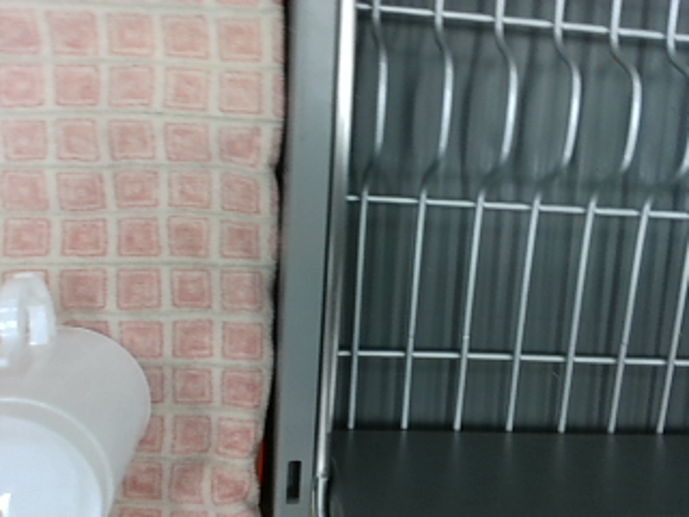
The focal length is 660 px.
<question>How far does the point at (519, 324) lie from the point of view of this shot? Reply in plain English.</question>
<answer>The z-distance from the camera to the point at (519, 324) is 36.3 cm.</answer>
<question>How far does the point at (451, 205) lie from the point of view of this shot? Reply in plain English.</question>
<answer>The z-distance from the camera to the point at (451, 205) is 35.4 cm.</answer>
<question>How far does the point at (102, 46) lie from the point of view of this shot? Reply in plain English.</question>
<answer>The z-distance from the camera to the point at (102, 46) is 26.8 cm.</answer>
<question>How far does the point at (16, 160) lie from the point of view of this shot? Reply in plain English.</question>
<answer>The z-distance from the camera to the point at (16, 160) is 27.3 cm.</answer>
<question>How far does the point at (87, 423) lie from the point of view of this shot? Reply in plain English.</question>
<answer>The z-distance from the camera to the point at (87, 423) is 22.7 cm.</answer>
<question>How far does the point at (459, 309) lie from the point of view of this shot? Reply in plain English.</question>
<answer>The z-distance from the camera to the point at (459, 309) is 37.1 cm.</answer>
